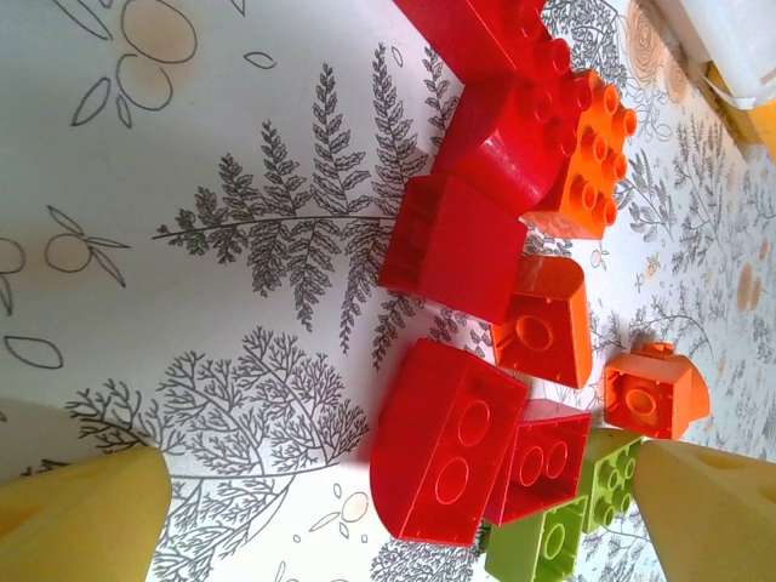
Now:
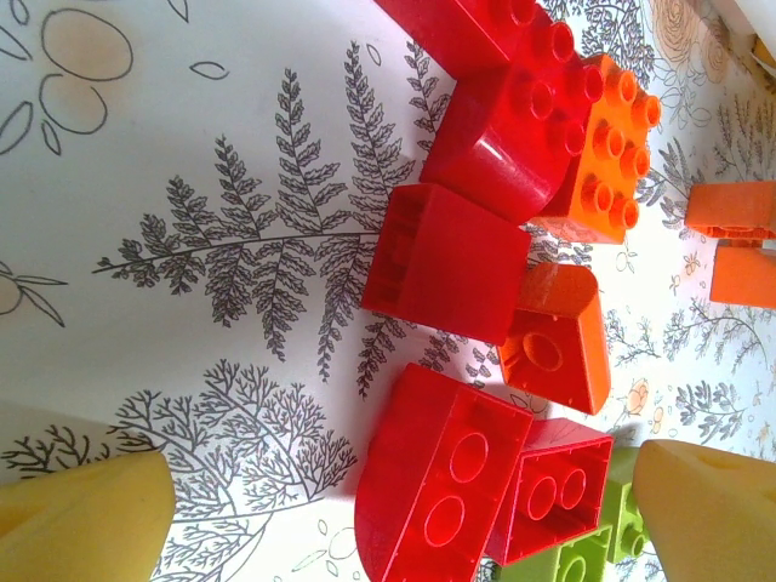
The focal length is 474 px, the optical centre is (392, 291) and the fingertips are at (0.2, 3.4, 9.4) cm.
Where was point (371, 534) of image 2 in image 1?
[387, 492]
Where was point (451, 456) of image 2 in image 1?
[460, 421]
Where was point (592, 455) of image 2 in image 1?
[572, 430]
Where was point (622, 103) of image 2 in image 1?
[606, 113]
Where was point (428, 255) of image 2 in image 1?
[443, 238]
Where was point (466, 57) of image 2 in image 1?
[476, 64]
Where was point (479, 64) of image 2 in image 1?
[488, 71]
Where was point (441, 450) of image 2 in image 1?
[453, 414]
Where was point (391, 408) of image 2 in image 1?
[401, 380]
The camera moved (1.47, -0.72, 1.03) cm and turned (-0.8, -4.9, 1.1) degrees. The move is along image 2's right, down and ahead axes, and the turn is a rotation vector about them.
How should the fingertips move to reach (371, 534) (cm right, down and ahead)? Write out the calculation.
Match in image 1: (387, 492)
Lens distortion: small
With the camera's turn undone = (387, 492) rotated by (0.8, 4.9, -1.1) degrees = (431, 485)
Disparity in x = 431 - 371 = 60 px
Pixels from centre = 431 - 392 = 39 px
Depth = (focal length * move right - pixels from centre * move ahead) / disparity = (474 * 1.47 - 39 * 1.03) / 60 = (696.78 - 40.17) / 60 = 656.61 / 60 = 10.9 cm
Right of the camera = (x - centre x) * depth / focal length = (371 - 392) * 10.9 / 474 = -0.5 cm
Down from the camera = (y - centre y) * depth / focal length = (534 - 291) * 10.9 / 474 = 5.6 cm
From the fingertips = (right, down, depth) - fingertips = (-0.5, 5.6, 10.9) - (0.2, 3.4, 9.4) = (-0.7, 2.2, 1.5) cm
Between the fingers? no
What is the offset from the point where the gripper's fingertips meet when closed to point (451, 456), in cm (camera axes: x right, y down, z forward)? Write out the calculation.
Match in image 1: (460, 421)
Lens distortion: small
With the camera's turn undone = (460, 421) rotated by (0.8, 4.9, -1.1) degrees = (504, 414)
Disparity in x = 504 - 451 = 53 px
Pixels from centre = 504 - 392 = 112 px
Depth = (focal length * move right - pixels from centre * move ahead) / disparity = (474 * 1.47 - 112 * 1.03) / 53 = (696.78 - 115.36) / 53 = 581.42 / 53 = 11.0 cm
Right of the camera = (x - centre x) * depth / focal length = (451 - 392) * 11.0 / 474 = 1.4 cm
Down from the camera = (y - centre y) * depth / focal length = (456 - 291) * 11.0 / 474 = 3.8 cm
From the fingertips = (right, down, depth) - fingertips = (1.4, 3.8, 11.0) - (0.2, 3.4, 9.4) = (1.2, 0.4, 1.6) cm
Between the fingers? maybe
